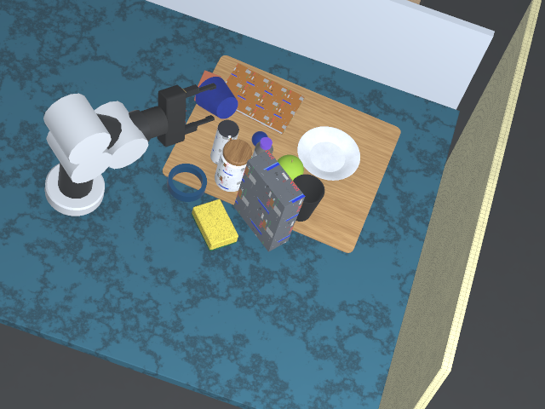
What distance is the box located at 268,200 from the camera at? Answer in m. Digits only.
3.29
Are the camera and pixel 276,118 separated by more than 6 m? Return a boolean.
false
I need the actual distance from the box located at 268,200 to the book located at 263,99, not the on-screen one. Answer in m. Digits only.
0.44
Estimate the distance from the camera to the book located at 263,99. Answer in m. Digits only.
3.64
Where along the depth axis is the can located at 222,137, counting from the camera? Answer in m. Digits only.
3.42
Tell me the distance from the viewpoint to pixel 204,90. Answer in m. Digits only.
3.39
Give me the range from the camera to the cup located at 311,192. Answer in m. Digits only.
3.47
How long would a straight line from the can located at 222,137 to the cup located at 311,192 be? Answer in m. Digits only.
0.26
